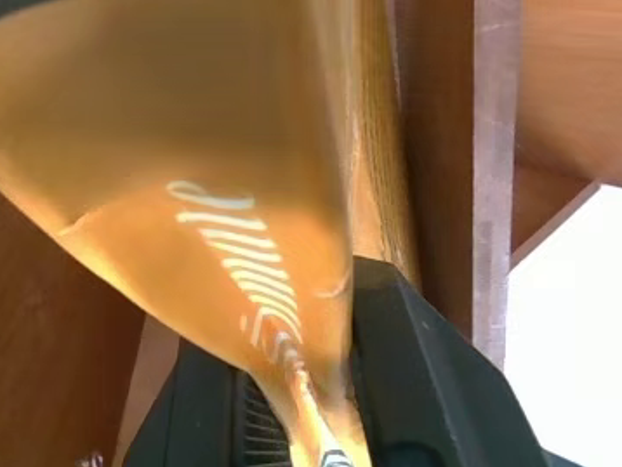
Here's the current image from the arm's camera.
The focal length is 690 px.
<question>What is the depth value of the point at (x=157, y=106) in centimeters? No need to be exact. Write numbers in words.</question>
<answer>six centimetres</answer>
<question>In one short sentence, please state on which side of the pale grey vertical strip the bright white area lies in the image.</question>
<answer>The bright white area lies to the right of the pale grey vertical strip.</answer>
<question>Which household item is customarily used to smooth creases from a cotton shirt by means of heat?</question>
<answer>A clothes iron</answer>
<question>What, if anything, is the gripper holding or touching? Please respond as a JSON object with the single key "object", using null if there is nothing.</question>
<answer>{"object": "shiny orange packet"}</answer>
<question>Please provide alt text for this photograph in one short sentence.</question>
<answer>A shiny orange packet with pale lettering at a black gripper, with brown panels around it.</answer>
